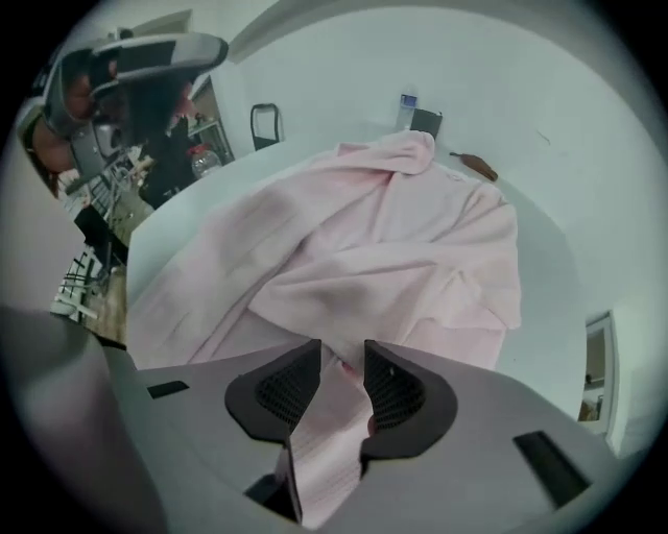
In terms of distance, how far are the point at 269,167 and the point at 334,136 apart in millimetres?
287

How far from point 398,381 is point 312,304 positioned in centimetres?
8.8

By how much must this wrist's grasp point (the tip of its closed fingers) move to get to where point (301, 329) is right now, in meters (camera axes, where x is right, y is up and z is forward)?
(-0.027, -0.001, 0.021)

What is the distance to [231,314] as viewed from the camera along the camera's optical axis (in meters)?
0.132

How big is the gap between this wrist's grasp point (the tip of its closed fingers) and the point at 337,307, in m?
0.031

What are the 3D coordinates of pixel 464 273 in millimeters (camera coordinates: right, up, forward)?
(131, -8, 143)

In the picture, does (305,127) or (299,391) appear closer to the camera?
(299,391)

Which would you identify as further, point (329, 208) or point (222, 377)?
point (329, 208)

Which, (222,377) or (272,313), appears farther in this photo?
(272,313)

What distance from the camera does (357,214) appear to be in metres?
0.205

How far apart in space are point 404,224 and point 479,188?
27.1 centimetres

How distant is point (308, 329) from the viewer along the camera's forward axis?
5.03 inches

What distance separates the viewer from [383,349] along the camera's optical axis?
9.2 cm

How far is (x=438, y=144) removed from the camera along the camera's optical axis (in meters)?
0.486

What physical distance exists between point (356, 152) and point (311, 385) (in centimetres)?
32.6

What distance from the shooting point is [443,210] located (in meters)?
0.230

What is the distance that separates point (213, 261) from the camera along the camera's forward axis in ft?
0.469

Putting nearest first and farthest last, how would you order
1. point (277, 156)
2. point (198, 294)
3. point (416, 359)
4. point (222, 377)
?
point (222, 377), point (416, 359), point (198, 294), point (277, 156)

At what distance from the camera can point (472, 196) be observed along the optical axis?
9.93 inches

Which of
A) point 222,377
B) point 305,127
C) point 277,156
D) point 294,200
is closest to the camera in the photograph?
point 222,377

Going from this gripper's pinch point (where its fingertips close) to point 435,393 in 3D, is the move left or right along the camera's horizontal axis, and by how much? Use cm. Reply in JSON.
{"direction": "right", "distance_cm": 4.4}

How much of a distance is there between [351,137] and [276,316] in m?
0.571

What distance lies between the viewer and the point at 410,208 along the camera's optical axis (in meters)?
0.227

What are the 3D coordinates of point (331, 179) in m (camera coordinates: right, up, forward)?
(-0.014, 0.124, 0.210)

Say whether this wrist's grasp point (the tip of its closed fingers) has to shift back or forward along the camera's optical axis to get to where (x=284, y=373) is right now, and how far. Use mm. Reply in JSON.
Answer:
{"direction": "back", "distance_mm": 37}

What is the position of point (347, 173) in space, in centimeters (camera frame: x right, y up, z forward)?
(0.9, 14.3, 22.2)

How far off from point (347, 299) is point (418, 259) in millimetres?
78
